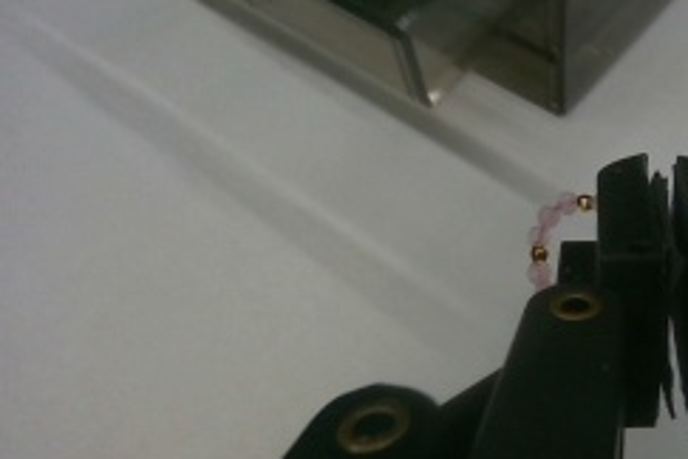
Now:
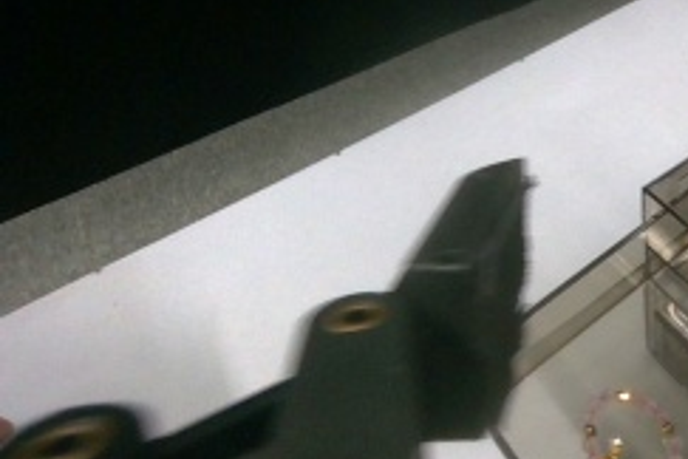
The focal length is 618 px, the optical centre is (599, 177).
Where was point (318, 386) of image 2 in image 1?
on the gripper
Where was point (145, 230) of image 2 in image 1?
out of view
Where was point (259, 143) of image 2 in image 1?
out of view
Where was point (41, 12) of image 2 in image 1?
out of view
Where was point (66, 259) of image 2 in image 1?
out of view
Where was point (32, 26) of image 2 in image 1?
out of view
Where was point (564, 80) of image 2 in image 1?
out of view
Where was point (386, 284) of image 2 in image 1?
out of view
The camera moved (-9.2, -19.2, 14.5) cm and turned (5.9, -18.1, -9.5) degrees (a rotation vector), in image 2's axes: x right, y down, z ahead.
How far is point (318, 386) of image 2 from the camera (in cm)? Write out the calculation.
Same point in image 1: it moves with the camera, so can't triangulate
Estimated depth ≈ 5.8 cm
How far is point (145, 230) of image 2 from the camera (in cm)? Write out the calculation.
Same point in image 1: out of view, so can't triangulate
Estimated depth ≈ 117.2 cm
